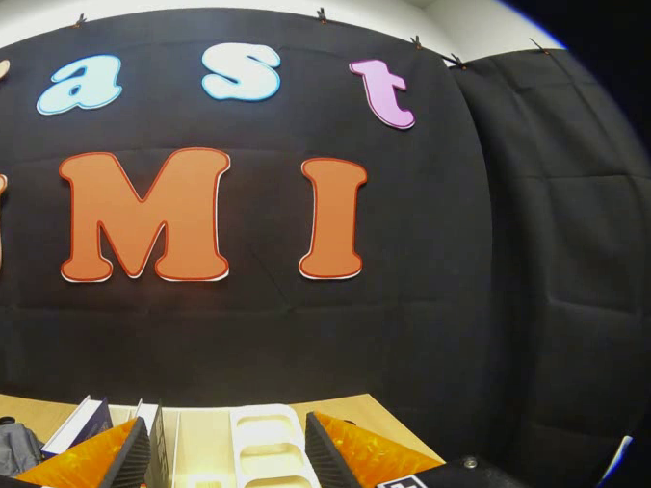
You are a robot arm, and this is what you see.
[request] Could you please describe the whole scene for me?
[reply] A black cloth backdrop, clipped along its top edge, carries large cut-out letters in orange, light blue and pink. Below it is a light wood-coloured table with a pale compartmented tray, some upright box-like or book-like items and a bit of grey fabric at the left. Two orange, translucent gripper fingers reach in from the bottom of the view.
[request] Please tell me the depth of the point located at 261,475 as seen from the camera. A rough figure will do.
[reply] 273 mm
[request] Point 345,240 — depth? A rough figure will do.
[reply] 726 mm
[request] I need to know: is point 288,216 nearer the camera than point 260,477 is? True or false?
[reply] false
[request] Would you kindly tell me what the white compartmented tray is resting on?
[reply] The wooden-looking table
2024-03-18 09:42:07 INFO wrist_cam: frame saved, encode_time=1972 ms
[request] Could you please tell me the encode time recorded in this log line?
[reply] 1972 ms
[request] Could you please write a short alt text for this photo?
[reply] Colourful cut-out letters hang on a black cloth backdrop above a table with trays and other items.
